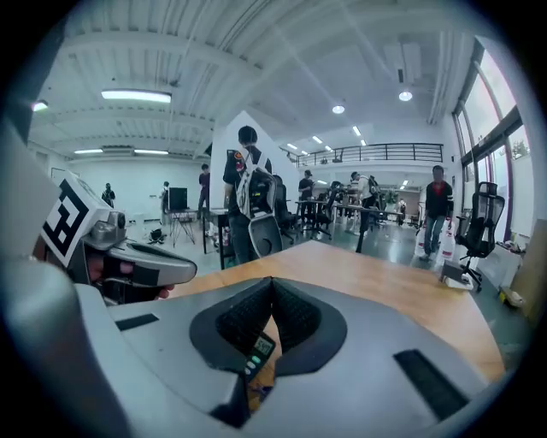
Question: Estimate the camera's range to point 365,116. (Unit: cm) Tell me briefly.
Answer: Relative to the camera, point 365,116 sits at a depth of 396.3cm.

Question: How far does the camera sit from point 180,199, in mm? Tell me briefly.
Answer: Along the camera's viewing axis, point 180,199 is 2424mm out.

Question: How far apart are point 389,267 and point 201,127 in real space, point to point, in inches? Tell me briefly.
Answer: Point 201,127 lies at a distance from point 389,267 of about 152.7in.

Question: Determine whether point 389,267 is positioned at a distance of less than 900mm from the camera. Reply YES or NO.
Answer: YES

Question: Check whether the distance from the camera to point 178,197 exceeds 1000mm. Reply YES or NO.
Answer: YES

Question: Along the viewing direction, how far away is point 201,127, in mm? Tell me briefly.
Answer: The estimated depth of point 201,127 from the camera is 2495mm.

